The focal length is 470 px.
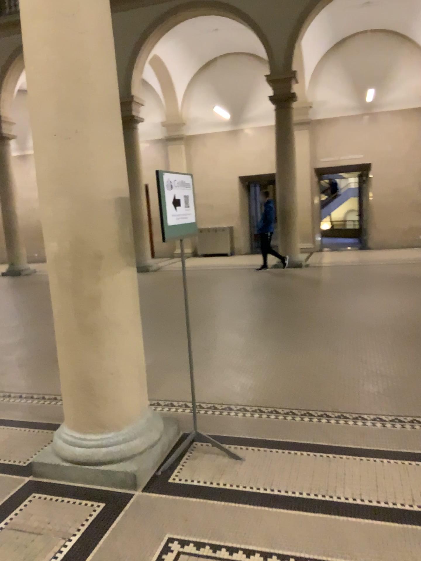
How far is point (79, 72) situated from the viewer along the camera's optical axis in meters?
2.59

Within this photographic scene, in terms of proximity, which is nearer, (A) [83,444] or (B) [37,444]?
(A) [83,444]

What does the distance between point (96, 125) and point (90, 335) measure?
1211mm

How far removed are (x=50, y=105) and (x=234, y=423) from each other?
246 cm

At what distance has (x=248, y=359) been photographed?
488 cm

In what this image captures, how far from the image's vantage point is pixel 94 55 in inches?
102

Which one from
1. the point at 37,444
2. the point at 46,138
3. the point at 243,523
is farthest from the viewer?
the point at 37,444

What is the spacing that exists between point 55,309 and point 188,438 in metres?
1.30

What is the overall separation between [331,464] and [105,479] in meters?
1.35

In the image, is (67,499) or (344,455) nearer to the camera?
(67,499)

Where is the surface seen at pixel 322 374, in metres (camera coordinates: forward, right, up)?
(4.31, 1.04, -0.92)

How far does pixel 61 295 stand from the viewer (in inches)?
110

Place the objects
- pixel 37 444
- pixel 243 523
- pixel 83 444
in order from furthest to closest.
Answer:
pixel 37 444 → pixel 83 444 → pixel 243 523

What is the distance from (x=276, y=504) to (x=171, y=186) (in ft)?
6.04

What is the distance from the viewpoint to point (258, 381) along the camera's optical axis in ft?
14.0

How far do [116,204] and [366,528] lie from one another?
215 cm

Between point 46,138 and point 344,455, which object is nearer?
point 46,138

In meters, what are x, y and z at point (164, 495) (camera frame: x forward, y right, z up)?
(2.62, -0.25, -1.23)

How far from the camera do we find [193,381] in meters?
4.44

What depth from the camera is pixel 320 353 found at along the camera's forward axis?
192 inches

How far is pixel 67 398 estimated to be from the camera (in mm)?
2838

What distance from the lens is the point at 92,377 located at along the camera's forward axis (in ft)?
9.22

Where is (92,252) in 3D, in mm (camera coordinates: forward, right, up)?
(2705, -677, 129)
